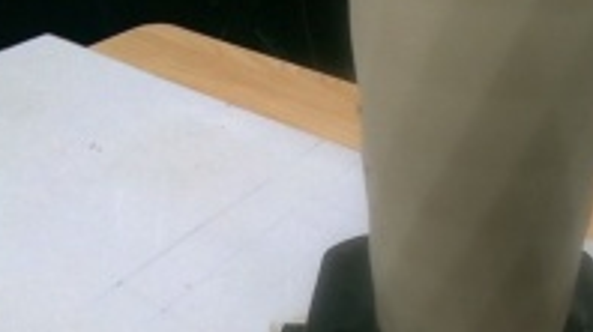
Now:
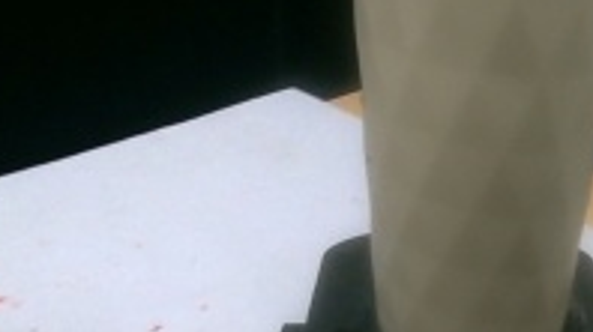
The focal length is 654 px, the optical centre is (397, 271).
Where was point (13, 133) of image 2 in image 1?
out of view
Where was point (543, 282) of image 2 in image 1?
on the gripper
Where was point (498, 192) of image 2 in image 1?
moved
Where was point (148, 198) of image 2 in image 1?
out of view
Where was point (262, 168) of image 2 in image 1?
[1, 125]
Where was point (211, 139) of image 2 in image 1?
out of view
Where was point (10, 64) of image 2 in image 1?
out of view
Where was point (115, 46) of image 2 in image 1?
out of view
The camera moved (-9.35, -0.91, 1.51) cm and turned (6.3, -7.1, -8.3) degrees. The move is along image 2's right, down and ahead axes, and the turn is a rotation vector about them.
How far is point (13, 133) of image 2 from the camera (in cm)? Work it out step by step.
In image 1: out of view, so can't triangulate
Estimated depth ≈ 102.8 cm
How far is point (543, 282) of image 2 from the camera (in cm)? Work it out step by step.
In image 1: it moves with the camera, so can't triangulate
Estimated depth ≈ 7.0 cm
